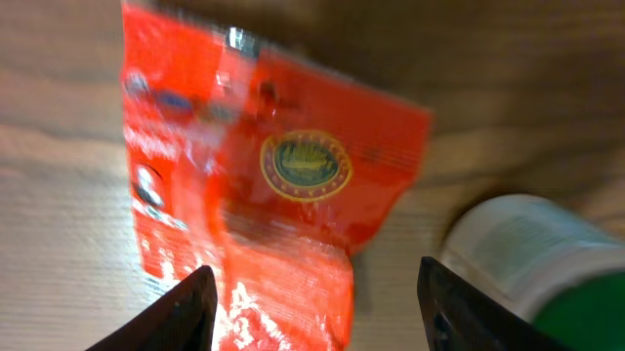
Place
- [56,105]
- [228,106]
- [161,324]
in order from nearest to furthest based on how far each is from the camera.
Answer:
1. [161,324]
2. [228,106]
3. [56,105]

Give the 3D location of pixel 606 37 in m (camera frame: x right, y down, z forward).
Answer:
(0.126, -0.058, 0.134)

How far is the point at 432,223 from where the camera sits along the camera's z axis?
16.3 cm

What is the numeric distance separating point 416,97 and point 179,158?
0.10 m

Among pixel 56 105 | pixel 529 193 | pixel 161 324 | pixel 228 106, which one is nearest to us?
pixel 161 324

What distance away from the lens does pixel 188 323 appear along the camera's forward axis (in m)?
0.08

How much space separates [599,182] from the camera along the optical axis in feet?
0.52

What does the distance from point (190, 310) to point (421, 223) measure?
122 mm

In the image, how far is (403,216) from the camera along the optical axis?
160mm

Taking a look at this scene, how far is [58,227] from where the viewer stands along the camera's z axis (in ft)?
0.50

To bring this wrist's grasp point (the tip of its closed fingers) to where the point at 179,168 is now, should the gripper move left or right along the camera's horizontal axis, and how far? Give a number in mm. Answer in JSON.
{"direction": "left", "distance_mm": 47}

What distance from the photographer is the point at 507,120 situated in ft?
0.48

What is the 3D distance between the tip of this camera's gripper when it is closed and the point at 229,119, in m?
0.06

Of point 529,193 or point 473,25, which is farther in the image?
point 529,193

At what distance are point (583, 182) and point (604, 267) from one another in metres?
0.07

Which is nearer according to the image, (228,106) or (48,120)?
(228,106)

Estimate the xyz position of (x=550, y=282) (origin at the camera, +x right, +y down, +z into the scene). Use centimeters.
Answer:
(8.6, 3.9, 11.2)

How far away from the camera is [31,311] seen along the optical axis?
170mm

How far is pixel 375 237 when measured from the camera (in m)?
0.16

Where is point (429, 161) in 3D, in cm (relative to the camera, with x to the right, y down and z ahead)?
(5.7, -0.6, 15.0)

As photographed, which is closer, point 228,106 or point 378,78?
point 228,106

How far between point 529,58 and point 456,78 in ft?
0.11

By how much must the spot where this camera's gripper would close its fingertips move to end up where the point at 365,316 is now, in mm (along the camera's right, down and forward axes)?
(33, 48, 89)

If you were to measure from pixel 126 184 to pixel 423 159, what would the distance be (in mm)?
140

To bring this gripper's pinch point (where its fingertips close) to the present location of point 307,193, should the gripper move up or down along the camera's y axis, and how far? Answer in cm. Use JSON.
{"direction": "up", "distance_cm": 2.8}

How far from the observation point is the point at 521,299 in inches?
4.49
